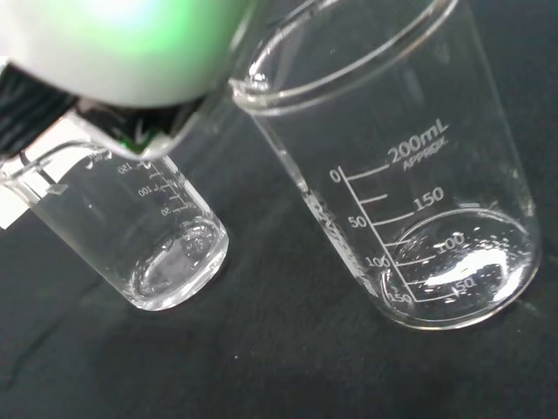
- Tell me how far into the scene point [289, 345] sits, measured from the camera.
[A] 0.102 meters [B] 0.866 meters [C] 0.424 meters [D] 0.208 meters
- D
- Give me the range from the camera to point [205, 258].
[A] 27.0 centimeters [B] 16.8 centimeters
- A
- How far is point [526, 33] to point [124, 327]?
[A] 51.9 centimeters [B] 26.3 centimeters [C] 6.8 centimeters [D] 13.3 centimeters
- B
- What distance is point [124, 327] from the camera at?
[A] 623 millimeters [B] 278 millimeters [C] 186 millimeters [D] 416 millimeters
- B
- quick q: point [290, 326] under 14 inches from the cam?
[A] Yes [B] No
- A
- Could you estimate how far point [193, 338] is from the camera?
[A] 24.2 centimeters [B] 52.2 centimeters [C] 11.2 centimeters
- A
